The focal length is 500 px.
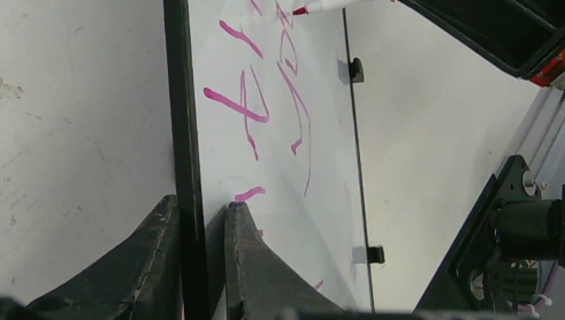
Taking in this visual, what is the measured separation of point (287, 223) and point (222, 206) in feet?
0.21

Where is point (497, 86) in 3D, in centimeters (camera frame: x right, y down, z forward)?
(25.2, -8.7, 62.1)

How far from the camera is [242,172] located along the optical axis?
0.542 feet

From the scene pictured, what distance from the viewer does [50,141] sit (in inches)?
11.03

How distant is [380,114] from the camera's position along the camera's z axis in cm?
47.5

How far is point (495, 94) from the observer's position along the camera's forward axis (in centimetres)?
61.6

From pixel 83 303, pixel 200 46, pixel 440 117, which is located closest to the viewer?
pixel 83 303

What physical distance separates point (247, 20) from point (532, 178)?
21.24 inches

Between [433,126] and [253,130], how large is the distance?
383mm

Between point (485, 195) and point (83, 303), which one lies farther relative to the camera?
point (485, 195)

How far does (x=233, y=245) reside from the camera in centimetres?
10.5

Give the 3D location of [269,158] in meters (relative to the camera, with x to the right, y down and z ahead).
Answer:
(-0.006, -0.001, 0.195)

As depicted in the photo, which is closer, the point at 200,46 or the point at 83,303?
the point at 83,303

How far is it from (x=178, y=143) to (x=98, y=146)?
0.19 m

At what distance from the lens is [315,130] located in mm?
275

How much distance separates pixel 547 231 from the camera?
1.687 feet

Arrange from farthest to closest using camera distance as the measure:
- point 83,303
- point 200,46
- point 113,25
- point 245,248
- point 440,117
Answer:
point 440,117 → point 113,25 → point 200,46 → point 245,248 → point 83,303

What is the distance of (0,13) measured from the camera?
27.0cm

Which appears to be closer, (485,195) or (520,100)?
(485,195)

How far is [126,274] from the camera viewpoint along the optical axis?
8.6 cm

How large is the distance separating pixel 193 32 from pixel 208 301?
0.07 m

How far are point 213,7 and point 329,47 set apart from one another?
195 millimetres

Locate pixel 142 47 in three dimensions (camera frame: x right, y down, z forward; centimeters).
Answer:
(-9.5, -7.6, 32.7)
